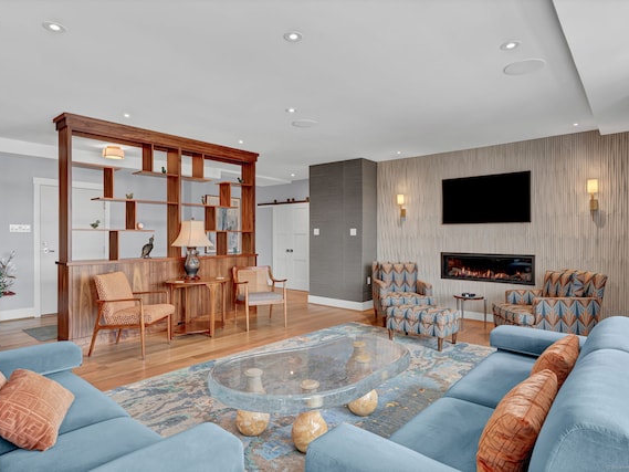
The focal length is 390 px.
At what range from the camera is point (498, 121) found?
447 cm

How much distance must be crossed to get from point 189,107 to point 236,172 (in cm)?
399

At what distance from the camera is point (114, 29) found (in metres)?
2.52

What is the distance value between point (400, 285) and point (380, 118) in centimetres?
264

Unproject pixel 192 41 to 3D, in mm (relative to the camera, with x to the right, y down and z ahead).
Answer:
(-842, -1347, 2675)

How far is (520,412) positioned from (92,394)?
1926 millimetres

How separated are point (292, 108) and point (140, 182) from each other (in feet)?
13.6

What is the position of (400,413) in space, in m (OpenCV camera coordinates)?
(0.59, 1.22, 2.65)

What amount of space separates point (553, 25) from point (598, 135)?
123 inches

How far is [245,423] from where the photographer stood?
234 centimetres

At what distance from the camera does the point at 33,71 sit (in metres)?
3.18

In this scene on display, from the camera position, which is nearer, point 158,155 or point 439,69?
point 439,69

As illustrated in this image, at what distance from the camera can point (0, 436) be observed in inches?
56.1

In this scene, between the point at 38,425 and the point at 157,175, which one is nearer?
the point at 38,425

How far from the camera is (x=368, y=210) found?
672 centimetres

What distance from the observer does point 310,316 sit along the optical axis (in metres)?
5.94

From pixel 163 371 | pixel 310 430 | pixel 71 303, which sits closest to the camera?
pixel 310 430

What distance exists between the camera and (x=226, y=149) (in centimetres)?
573

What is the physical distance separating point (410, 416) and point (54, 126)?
5002 mm

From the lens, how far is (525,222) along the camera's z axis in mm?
5401

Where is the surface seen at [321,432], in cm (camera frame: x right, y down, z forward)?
(4, 114, 225)

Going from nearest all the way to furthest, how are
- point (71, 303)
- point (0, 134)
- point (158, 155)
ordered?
point (71, 303) < point (0, 134) < point (158, 155)

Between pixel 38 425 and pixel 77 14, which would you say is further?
pixel 77 14
